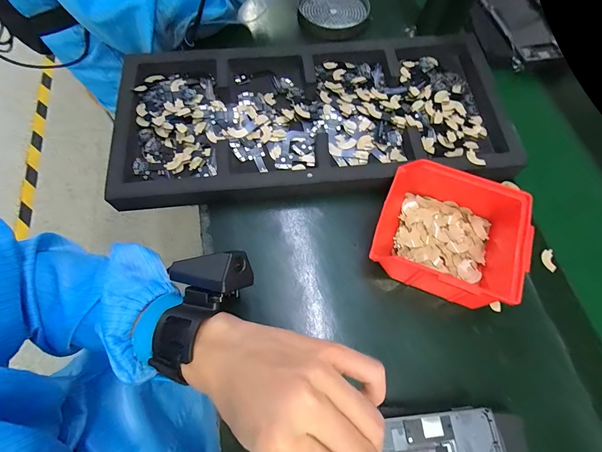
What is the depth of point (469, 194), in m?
0.299
